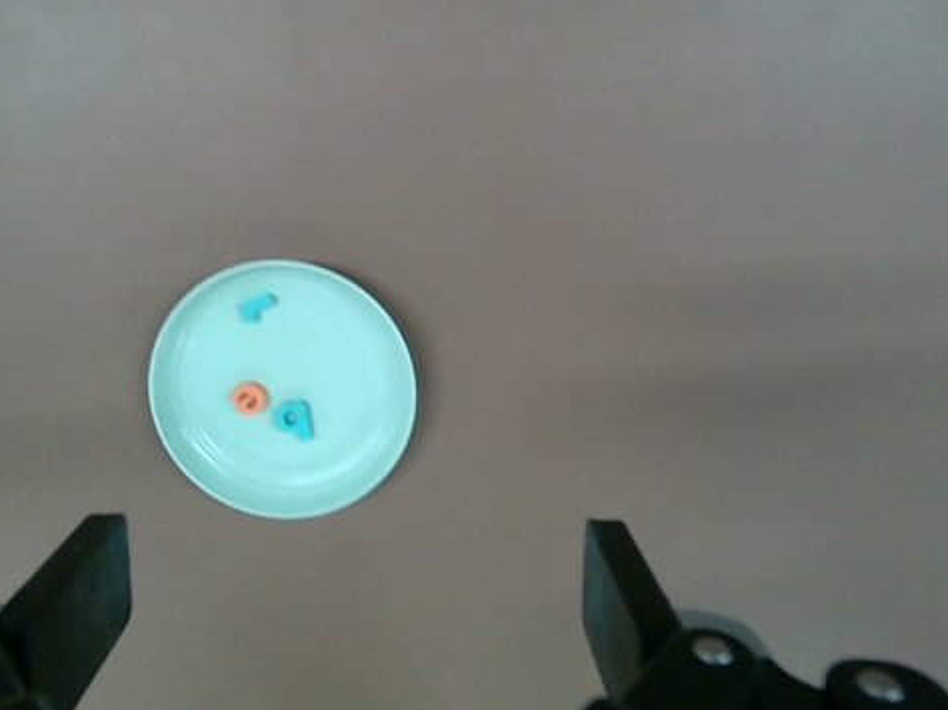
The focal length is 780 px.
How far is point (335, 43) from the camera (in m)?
0.554
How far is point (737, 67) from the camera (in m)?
0.552
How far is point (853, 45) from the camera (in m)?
0.547
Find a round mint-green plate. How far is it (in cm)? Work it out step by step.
Location: (323, 347)
Edges: (151, 389), (415, 389)
Apparent span = 415 − 151 = 264 px
Physical span ≈ 19.7 cm
Depth = focal length × physical span / apparent span = 780 × 19.7 / 264 = 58.2 cm
